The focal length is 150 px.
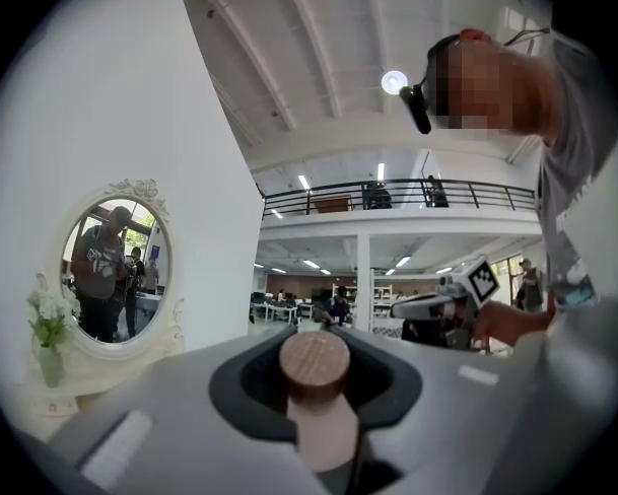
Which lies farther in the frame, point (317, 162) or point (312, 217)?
point (317, 162)

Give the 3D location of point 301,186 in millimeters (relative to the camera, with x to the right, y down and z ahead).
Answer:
(-288, -2523, 6014)

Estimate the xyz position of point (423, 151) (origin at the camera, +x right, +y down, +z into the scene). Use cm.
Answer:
(323.1, -273.0, 331.7)

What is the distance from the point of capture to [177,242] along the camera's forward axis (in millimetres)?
586

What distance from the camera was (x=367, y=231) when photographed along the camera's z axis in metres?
2.726

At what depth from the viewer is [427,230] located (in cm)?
237.7

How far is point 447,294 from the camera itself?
201 millimetres

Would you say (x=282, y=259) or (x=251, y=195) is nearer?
(x=251, y=195)

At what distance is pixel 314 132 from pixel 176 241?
4.837m

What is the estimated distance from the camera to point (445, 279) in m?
0.217

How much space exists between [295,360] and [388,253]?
464.6 centimetres

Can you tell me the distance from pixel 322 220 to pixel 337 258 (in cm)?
231.5

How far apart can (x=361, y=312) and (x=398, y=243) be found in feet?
6.979

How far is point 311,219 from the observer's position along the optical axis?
122.27 inches

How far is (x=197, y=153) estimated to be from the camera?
0.672m

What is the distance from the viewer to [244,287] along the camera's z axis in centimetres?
107.8

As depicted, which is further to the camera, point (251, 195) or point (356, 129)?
point (356, 129)

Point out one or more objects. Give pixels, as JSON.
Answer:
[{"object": "wooden cap", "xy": [316, 366]}, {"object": "oval mirror", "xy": [113, 260]}]
